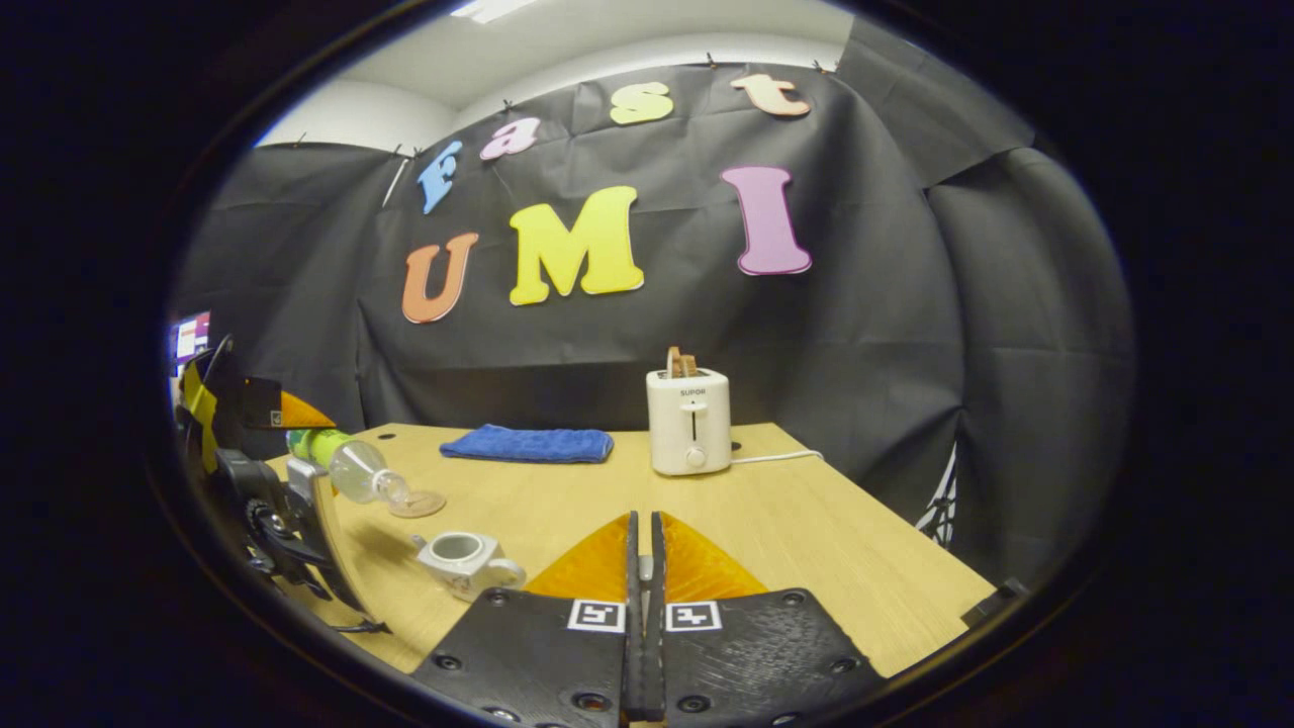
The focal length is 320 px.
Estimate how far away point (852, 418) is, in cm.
60.2
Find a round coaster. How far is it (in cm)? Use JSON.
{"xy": [425, 502], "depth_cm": 33.7}
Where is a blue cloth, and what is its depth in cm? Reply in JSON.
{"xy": [491, 443], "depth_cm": 60.1}
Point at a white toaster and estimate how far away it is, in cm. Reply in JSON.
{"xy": [689, 418], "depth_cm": 46.1}
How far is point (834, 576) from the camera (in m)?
0.182
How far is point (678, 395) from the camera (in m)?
0.461
